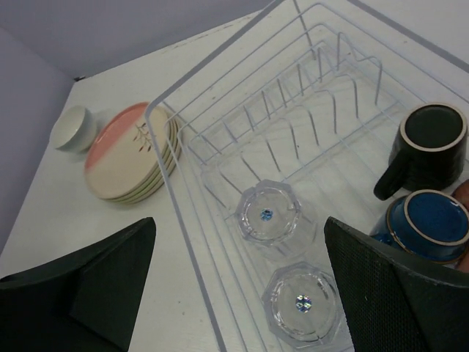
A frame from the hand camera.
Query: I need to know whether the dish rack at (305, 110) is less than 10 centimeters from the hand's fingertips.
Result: no
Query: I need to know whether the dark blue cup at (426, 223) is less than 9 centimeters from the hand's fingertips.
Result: no
